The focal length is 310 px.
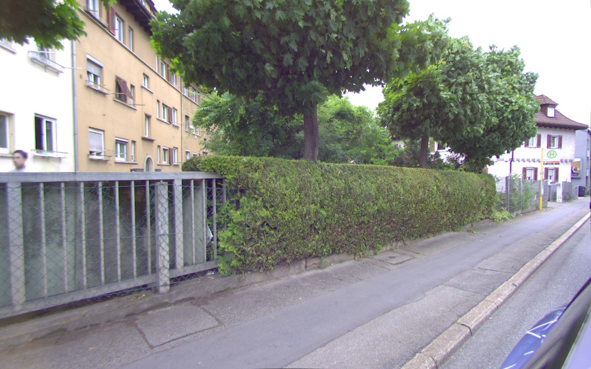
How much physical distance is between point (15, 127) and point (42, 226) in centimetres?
902

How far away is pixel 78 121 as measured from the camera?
12181 mm

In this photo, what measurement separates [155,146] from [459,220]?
18.1 m

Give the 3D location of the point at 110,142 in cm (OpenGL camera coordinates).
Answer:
(-859, 173, -1448)

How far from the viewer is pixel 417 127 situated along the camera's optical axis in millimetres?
7328

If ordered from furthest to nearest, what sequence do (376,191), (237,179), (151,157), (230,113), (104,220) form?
(151,157) > (230,113) > (376,191) > (237,179) > (104,220)

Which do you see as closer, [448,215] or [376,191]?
[376,191]

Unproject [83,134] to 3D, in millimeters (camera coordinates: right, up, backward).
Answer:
(-8471, 1824, -12469)

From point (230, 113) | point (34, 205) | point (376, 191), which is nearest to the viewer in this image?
point (34, 205)

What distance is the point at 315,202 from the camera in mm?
4406

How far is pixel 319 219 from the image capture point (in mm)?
4494

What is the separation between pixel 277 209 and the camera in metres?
3.90

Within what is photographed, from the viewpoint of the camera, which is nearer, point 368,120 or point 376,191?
point 376,191

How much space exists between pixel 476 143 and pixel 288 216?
951cm

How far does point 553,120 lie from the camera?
1028 inches

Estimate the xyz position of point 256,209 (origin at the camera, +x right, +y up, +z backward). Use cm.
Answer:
(-43, -34, -374)

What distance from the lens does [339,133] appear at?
11640 millimetres

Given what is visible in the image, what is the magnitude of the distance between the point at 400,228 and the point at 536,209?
47.1ft

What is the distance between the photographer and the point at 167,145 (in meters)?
22.3

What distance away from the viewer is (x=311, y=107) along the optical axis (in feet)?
15.4

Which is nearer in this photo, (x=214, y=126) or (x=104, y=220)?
(x=104, y=220)

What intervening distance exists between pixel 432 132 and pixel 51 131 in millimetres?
12436

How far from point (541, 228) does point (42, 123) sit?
54.6 ft
